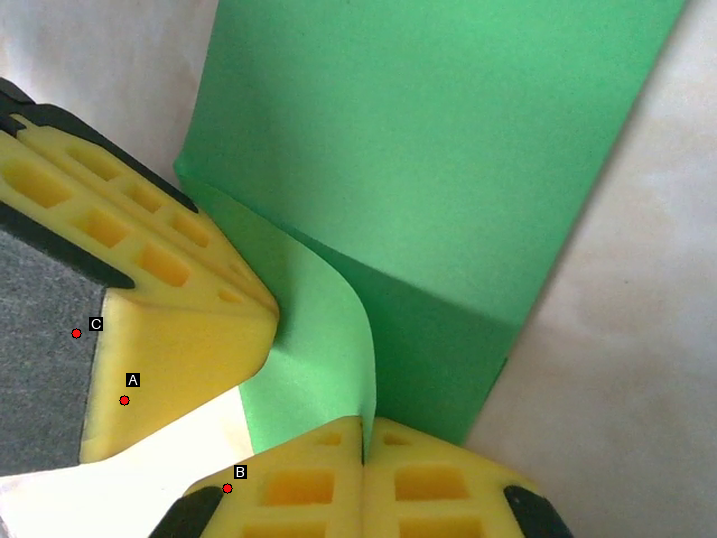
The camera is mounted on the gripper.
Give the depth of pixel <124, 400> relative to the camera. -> 7.3 cm
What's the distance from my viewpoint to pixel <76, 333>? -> 6.6 cm
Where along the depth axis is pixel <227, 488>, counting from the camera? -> 6.4 cm
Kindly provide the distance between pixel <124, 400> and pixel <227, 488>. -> 2.4 cm
